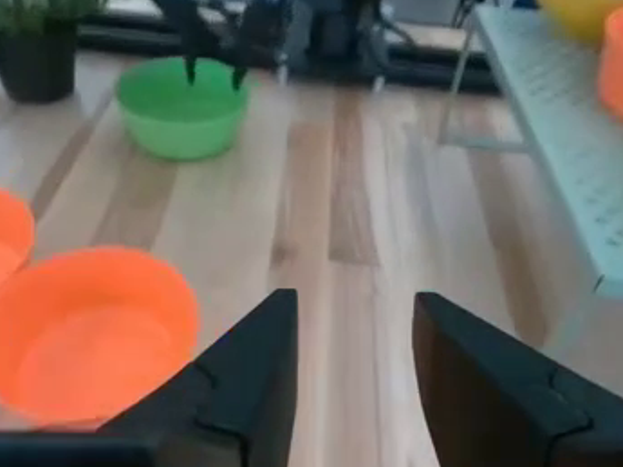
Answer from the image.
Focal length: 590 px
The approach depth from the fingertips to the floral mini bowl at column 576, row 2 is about 347 mm.
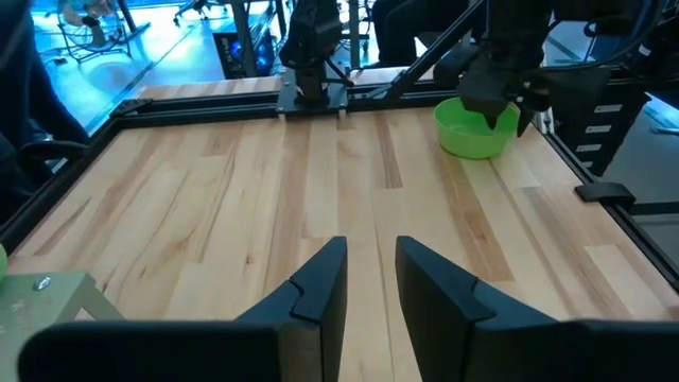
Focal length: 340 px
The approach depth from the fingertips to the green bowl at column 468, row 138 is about 369 mm.
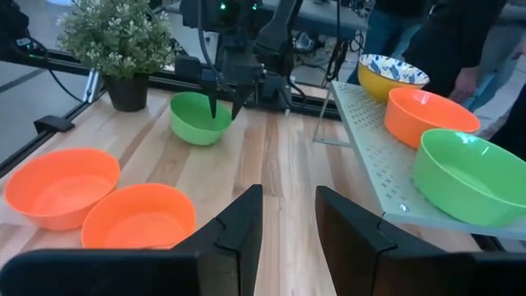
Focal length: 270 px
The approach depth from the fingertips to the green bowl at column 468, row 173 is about 194 mm.
